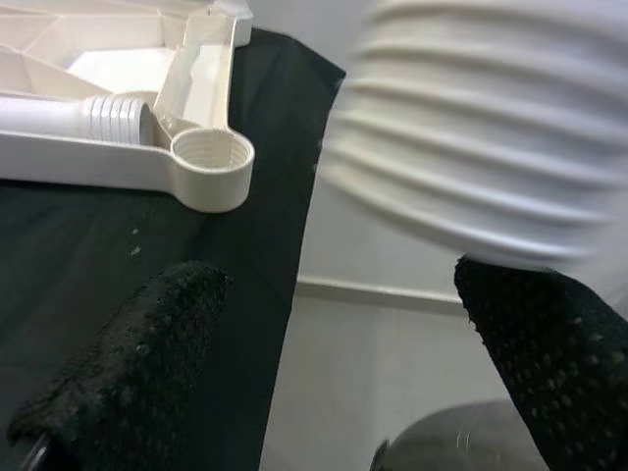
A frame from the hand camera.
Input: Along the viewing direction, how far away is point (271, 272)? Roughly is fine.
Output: Approximately 27cm
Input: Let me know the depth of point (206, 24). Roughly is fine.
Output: Approximately 48cm
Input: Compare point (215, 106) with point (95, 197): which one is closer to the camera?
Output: Point (95, 197)
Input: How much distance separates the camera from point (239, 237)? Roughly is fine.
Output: Approximately 28cm
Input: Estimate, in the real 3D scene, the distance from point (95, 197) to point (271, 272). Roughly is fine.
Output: Approximately 13cm
